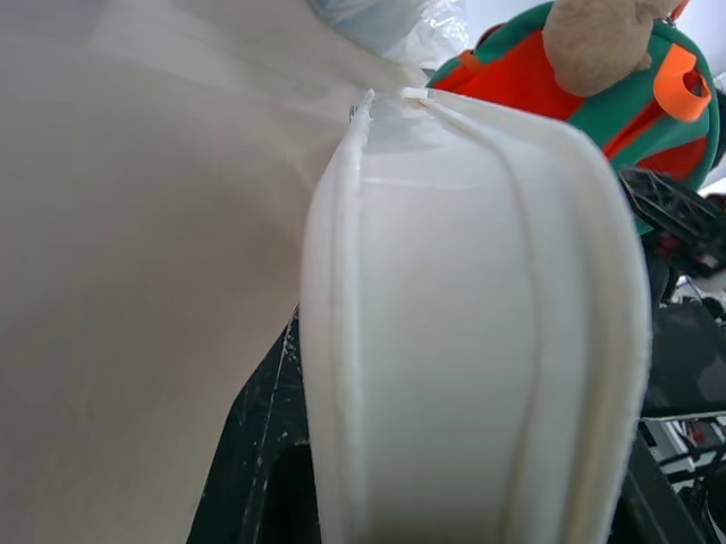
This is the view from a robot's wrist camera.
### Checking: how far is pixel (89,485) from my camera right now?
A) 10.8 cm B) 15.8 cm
A) 10.8 cm

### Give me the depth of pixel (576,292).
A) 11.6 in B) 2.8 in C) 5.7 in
B) 2.8 in

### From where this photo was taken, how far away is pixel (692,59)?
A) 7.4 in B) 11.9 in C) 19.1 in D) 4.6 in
B) 11.9 in

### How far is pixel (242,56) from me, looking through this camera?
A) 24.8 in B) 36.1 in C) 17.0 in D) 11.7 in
D) 11.7 in

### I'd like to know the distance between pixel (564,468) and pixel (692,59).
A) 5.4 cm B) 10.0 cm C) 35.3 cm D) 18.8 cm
C) 35.3 cm

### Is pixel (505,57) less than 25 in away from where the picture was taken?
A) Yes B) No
A) Yes

